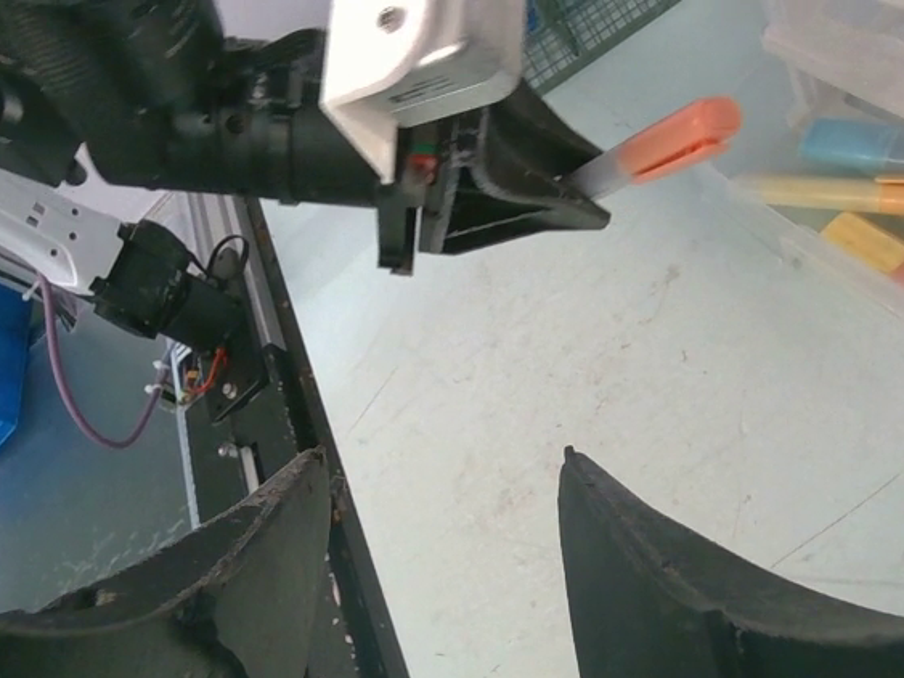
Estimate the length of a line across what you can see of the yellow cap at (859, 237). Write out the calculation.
True size ≈ 4.0 cm
Edges: (831, 220), (902, 263)
Size in pixels = √((902 − 831)² + (263 − 220)²) = 83 px
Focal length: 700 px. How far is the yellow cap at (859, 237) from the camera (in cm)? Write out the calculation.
Depth = focal length × true size ÷ size in pixels = 700 × 4.0 ÷ 83 = 33.7 cm
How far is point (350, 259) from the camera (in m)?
0.613
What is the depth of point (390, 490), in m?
0.487
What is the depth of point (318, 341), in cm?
59.5
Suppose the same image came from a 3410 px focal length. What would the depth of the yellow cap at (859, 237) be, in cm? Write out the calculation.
Depth = focal length × true size ÷ size in pixels = 3410 × 4.0 ÷ 83 = 164.3 cm
